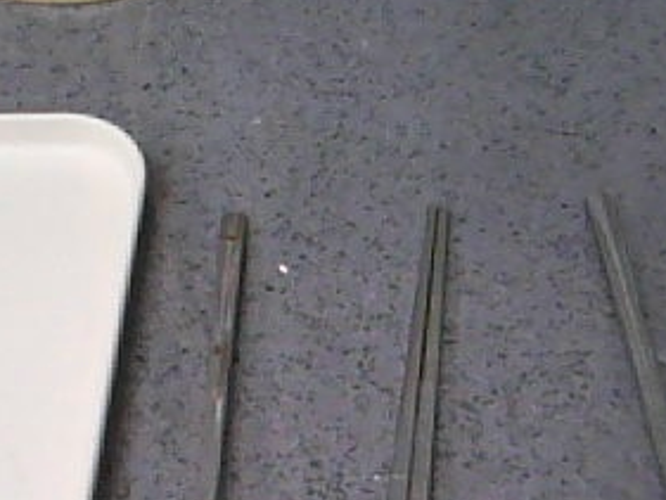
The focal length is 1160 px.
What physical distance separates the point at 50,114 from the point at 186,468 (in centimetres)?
14.9

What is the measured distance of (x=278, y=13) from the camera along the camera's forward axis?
0.48 metres

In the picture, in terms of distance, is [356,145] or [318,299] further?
[356,145]

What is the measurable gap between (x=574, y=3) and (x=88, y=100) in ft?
0.63

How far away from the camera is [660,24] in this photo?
0.46m

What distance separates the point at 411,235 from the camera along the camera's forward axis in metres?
0.40

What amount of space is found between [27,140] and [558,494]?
0.742 ft

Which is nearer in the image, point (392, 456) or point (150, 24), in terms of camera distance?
point (392, 456)

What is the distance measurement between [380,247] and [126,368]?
0.310ft

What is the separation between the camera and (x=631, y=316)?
0.36 m

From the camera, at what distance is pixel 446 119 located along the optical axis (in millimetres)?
433

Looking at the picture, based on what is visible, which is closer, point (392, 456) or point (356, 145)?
point (392, 456)

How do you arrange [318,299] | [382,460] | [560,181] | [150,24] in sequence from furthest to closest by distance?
[150,24], [560,181], [318,299], [382,460]

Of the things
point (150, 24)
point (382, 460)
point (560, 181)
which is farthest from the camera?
point (150, 24)

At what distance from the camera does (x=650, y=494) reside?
0.33 m

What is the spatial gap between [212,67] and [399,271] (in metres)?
0.12

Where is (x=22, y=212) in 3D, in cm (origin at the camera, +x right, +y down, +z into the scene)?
(-10.9, -1.3, 40.9)

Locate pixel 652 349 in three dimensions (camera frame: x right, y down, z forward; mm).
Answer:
(98, 31, 365)

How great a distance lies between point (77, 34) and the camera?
18.57 inches

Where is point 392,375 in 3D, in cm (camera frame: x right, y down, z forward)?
(1.8, 3.9, 36.2)

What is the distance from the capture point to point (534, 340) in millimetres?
369

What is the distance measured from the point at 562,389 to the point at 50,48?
24.5 cm

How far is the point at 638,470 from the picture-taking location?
0.34 m
